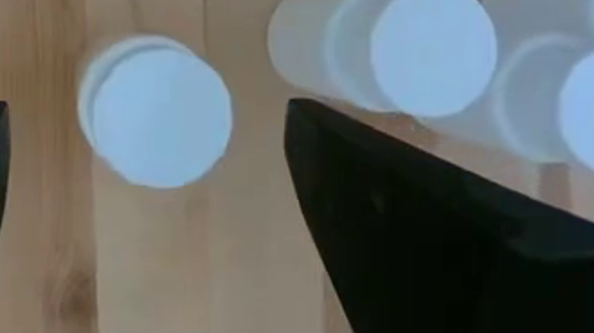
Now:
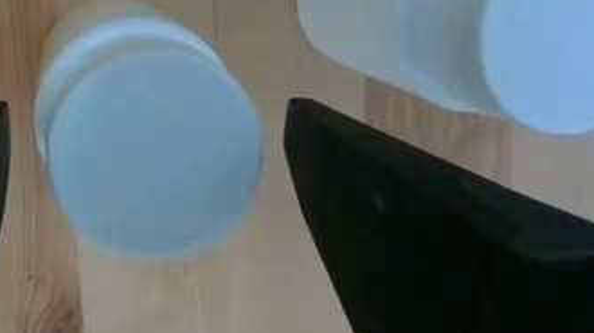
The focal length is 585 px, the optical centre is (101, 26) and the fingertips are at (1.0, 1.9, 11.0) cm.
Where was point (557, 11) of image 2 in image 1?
[421, 35]
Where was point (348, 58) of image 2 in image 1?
[301, 79]
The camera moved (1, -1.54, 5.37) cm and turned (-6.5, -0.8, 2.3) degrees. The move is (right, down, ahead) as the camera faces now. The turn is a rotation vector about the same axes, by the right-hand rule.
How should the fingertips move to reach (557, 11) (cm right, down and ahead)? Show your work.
Match in image 1: (421, 35)
Lens distortion: small
Corrected for the turn = (421, 35) rotated by (6.5, 0.8, -2.3) degrees = (432, -45)
Shift in x = 432 - 557 = -125 px
Pixels from centre = 432 - 101 = 331 px
Depth = (focal length * move right - pixels from centre * move ahead) / shift = (585 * 1 - 331 * 5.37) / (-125) = (585 - 1777.47) / (-125) = -1192.47 / (-125) = 9.5 cm
Right of the camera = (x - centre x) * depth / focal length = (557 - 101) * 9.5 / 585 = 7.4 cm
Down from the camera = (y - centre y) * depth / focal length = (11 - 26) * 9.5 / 585 = -0.2 cm
From the fingertips = (right, down, depth) - fingertips = (7.4, -0.2, 9.5) - (1.0, 1.9, 11.0) = (6.4, -2.1, -1.5) cm
Between the fingers? no
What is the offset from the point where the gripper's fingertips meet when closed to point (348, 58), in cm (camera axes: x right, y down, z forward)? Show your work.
Match in image 1: (301, 79)
Lens distortion: small
Corrected for the turn = (301, 79) rotated by (6.5, 0.8, -2.3) degrees = (310, 4)
Shift in y = 4 - 58 = -54 px
Pixels from centre = 4 - 26 = -22 px
Depth = (focal length * move down - pixels from centre * move ahead) / shift = (585 * (-1.54) - (-22) * 5.37) / (-54) = (-900.9 - (-118.14)) / (-54) = -782.76 / (-54) = 14.5 cm
Right of the camera = (x - centre x) * depth / focal length = (348 - 101) * 14.5 / 585 = 6.1 cm
Down from the camera = (y - centre y) * depth / focal length = (58 - 26) * 14.5 / 585 = 0.8 cm
From the fingertips = (right, down, depth) - fingertips = (6.1, 0.8, 14.5) - (1.0, 1.9, 11.0) = (5.1, -1.1, 3.5) cm
Between the fingers? no
